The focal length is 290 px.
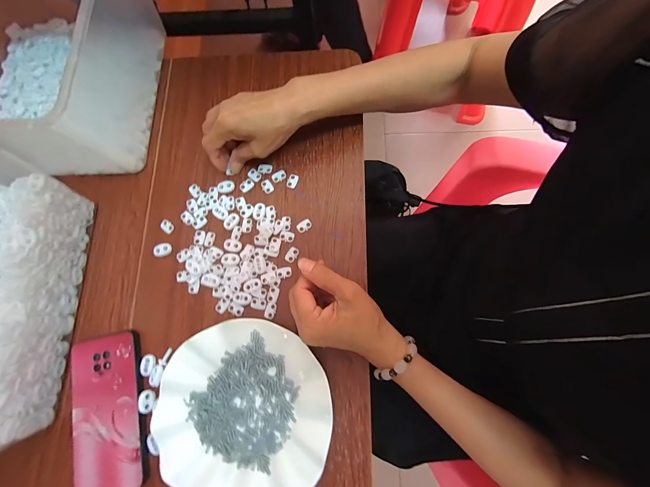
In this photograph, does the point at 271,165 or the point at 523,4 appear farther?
the point at 523,4

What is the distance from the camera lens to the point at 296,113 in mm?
326

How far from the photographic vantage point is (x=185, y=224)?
1.228ft

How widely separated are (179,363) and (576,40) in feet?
1.528

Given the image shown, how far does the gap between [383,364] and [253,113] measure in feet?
1.003

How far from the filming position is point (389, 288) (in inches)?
17.29

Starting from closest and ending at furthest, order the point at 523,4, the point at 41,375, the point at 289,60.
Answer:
the point at 41,375
the point at 289,60
the point at 523,4

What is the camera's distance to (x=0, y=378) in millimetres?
277

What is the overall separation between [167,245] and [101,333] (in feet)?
0.419

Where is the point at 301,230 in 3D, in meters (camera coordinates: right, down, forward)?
(-0.030, -0.016, 0.364)

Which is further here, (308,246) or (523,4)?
(523,4)

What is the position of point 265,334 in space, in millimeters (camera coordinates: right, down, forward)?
(-67, 102, 323)

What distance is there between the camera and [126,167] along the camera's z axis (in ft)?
1.261

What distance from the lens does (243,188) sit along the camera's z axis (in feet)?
1.246

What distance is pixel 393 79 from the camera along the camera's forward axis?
1.089 feet

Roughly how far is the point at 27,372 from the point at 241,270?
9.55 inches

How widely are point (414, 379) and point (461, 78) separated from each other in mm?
336

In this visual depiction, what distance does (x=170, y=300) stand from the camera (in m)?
0.358

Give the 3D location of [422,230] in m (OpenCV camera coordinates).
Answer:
(0.150, -0.021, 0.444)

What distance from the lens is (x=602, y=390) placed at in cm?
30.9

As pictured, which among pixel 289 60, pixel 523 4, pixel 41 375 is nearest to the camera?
pixel 41 375

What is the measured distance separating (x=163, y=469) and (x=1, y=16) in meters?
0.671

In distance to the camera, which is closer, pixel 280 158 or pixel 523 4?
pixel 280 158
